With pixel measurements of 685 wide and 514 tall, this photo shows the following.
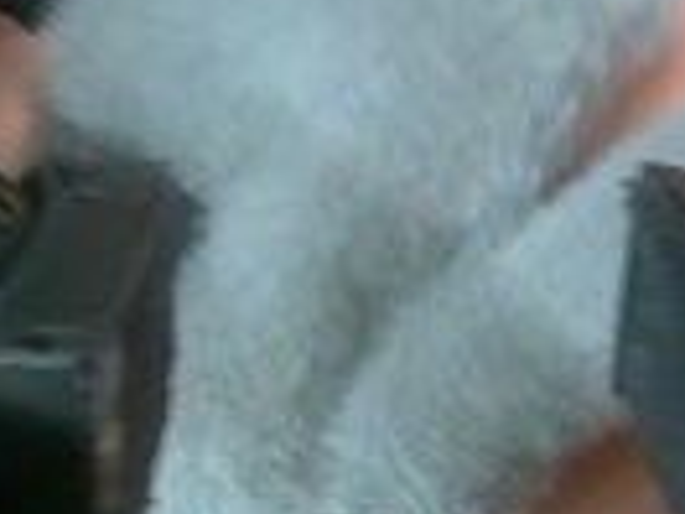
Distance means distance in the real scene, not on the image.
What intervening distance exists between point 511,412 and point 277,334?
0.034 meters

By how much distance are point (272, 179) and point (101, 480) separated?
0.101m

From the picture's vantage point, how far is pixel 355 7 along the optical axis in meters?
0.177

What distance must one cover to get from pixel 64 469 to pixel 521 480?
9.7 cm

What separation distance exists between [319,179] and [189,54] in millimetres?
29

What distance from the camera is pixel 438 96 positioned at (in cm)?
17.4

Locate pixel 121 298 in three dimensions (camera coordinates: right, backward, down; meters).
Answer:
(-0.015, -0.076, 0.003)

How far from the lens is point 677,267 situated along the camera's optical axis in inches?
3.76

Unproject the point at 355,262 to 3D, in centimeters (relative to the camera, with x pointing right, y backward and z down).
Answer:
(0.2, -16.6, 0.1)

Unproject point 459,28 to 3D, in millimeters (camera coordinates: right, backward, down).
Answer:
(18, -177, -36)

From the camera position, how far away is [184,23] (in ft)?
0.579

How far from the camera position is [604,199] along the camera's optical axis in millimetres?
164

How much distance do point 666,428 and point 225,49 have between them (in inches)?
3.97

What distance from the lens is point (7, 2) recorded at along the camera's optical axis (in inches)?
7.38

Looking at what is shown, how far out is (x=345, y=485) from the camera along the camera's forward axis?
0.513 feet

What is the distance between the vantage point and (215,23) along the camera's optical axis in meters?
0.177

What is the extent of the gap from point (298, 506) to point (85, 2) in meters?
0.085

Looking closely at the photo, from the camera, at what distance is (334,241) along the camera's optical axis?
16.6 centimetres
